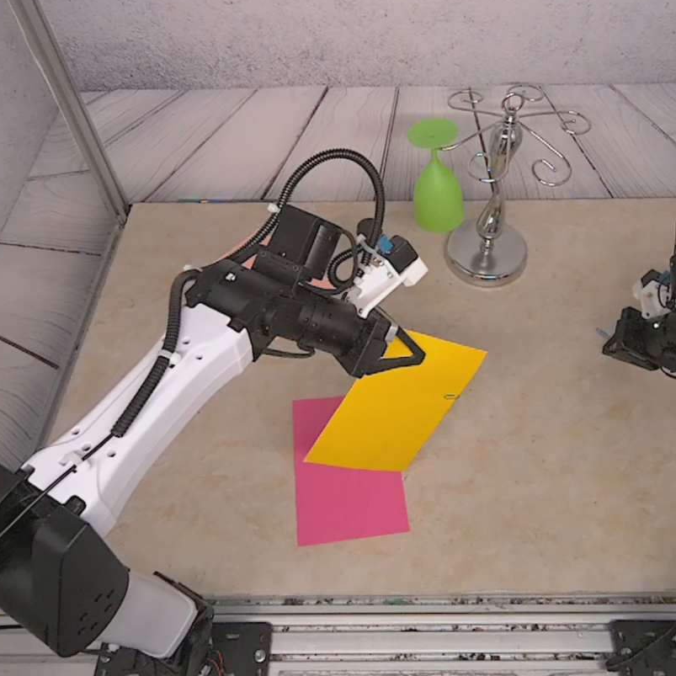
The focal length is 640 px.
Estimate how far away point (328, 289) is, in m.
0.661
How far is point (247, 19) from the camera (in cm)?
99.1
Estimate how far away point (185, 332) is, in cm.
51.6
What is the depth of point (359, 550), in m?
0.829
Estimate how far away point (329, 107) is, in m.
1.114
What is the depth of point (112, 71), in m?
1.055
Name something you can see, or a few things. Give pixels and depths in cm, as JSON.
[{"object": "aluminium front rail", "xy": [439, 658], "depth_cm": 75.8}, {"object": "silver metal hanger stand", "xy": [522, 111], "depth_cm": 92.5}, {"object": "green plastic wine glass", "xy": [438, 208], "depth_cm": 101.6}]
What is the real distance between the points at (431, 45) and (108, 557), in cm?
84.1
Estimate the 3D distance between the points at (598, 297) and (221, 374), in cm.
76.5
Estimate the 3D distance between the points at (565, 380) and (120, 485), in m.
0.718
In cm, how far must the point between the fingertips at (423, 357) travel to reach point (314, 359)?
12.8
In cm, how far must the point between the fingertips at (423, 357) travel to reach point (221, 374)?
26.8
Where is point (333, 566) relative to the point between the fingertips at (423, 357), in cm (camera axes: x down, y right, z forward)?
28.5, -10.9, 9.7
